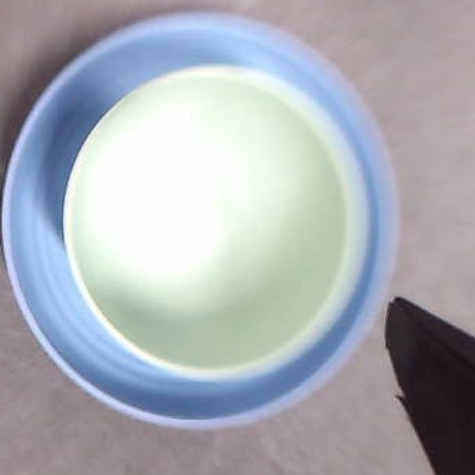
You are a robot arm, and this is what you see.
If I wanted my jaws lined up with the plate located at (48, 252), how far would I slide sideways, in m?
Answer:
0.055 metres to the left
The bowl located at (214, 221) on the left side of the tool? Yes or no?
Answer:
no
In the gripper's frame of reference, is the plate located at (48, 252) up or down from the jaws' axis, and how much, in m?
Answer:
0.081 metres down
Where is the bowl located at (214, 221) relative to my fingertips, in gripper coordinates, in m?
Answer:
0.030 metres to the right, then 0.076 metres down, then 0.204 metres forward
